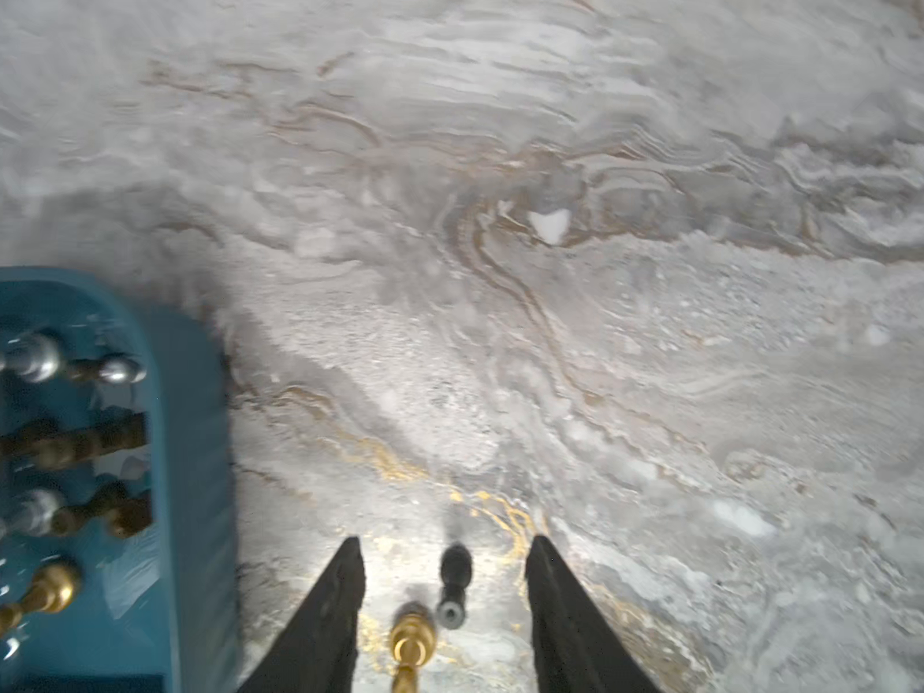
How far into the scene is the dark teal storage box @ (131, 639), counting from the camera, in inches? Leave out the unit. 8.6
Which way is the dark teal storage box from the gripper, left or right? left
